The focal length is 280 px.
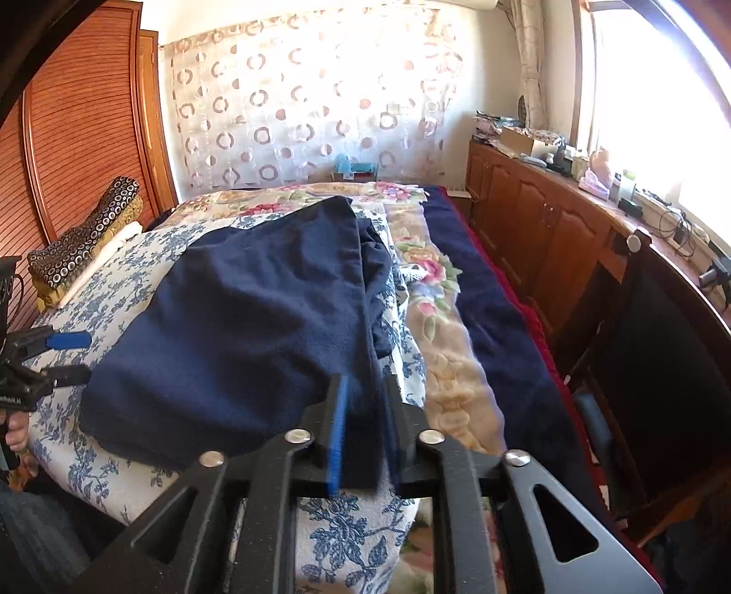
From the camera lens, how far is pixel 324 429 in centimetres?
7.9

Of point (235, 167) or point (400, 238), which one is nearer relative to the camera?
point (400, 238)

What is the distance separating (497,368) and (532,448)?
7.55 inches

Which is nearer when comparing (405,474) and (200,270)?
(405,474)

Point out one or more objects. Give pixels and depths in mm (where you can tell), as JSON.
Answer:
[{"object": "dark chair", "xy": [649, 347]}, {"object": "wooden sideboard", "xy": [548, 229], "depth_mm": 1125}, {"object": "floral blanket", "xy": [439, 297], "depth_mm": 720}]

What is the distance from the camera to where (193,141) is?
167.3 cm

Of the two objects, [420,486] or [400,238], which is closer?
[420,486]

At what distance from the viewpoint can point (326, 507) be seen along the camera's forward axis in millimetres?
155

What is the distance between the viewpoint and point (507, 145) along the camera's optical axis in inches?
54.94

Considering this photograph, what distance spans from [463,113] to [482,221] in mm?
879

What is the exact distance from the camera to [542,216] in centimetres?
116.2

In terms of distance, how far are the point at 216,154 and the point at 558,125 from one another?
253.5 cm

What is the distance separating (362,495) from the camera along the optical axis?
0.531 ft

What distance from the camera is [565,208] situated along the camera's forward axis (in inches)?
38.80

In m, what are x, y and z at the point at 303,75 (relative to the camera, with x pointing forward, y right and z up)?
(1.452, -0.444, 1.672)

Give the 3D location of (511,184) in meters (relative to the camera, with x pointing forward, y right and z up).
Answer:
(1.395, 0.859, 0.746)

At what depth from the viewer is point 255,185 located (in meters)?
2.007

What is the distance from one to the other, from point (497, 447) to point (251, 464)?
48.7 cm
